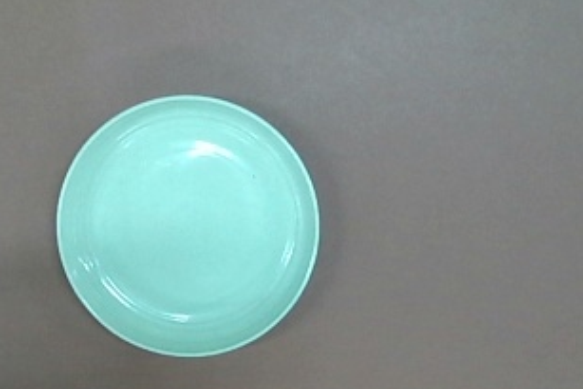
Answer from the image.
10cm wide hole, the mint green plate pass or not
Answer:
no
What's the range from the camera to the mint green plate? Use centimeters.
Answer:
It's roughly 57.2cm from the lens.
